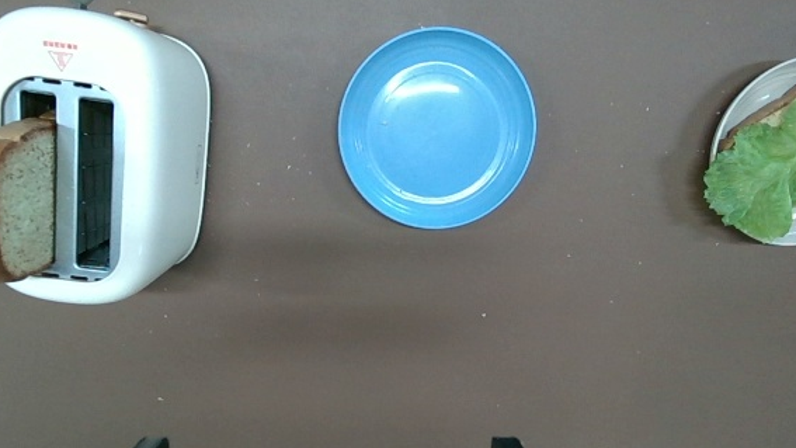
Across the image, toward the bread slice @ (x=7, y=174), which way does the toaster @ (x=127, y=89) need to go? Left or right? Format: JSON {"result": "left"}
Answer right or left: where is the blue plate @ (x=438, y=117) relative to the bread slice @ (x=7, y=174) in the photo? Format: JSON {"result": "right"}
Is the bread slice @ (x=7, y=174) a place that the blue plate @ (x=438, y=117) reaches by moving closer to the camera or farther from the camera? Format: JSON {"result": "closer"}
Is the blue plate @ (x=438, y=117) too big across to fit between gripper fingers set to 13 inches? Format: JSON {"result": false}
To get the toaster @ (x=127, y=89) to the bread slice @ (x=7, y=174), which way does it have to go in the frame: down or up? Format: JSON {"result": "down"}
